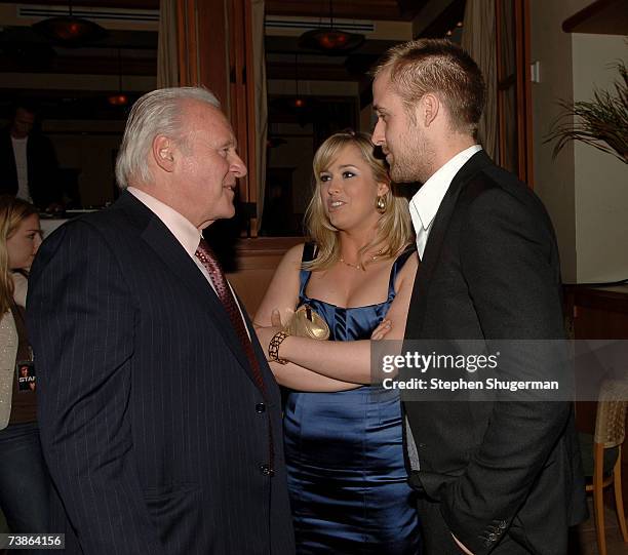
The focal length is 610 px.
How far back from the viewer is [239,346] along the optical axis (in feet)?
4.37

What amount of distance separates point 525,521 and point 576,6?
12.3 ft

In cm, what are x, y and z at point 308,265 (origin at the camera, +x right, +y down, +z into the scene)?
(-2, -4, 206)

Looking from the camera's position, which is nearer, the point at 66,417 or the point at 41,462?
the point at 66,417

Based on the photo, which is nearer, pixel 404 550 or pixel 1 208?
pixel 404 550

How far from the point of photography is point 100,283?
1140 mm

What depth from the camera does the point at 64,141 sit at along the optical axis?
47.8 ft

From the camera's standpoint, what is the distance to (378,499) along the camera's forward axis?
1.84 metres

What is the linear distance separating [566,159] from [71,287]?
3.80m

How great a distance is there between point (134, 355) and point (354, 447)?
88 cm

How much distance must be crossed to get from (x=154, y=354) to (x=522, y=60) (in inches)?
147

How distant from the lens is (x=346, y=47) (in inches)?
268

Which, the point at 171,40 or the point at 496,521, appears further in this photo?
the point at 171,40

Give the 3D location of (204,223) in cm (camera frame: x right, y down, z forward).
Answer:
(-27, -13, 149)

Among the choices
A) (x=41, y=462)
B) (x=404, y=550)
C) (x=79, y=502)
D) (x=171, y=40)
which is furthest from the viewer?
(x=171, y=40)

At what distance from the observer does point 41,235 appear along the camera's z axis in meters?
2.67

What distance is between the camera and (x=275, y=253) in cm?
353

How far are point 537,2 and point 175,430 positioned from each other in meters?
4.39

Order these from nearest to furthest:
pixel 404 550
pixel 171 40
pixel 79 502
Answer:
pixel 79 502 < pixel 404 550 < pixel 171 40

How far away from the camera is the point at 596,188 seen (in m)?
4.09

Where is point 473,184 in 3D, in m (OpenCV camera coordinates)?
(0.32, -0.19, 1.21)

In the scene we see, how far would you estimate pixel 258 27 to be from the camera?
4.06m

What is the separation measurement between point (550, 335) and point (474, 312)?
161 millimetres
